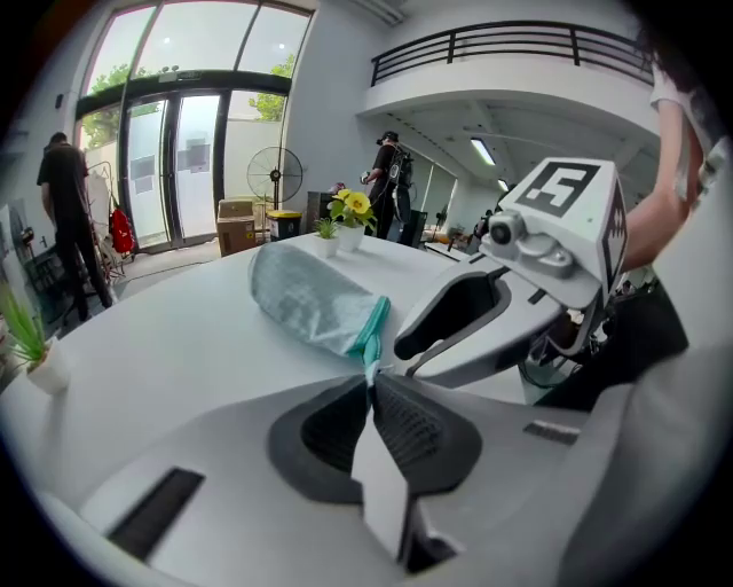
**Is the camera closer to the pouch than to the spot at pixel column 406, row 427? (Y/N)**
N

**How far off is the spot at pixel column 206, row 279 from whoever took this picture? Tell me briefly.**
Looks like 24.4 cm.

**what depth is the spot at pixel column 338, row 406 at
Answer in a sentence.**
The spot at pixel column 338, row 406 sits about 7.4 cm away.

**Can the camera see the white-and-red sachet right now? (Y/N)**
N

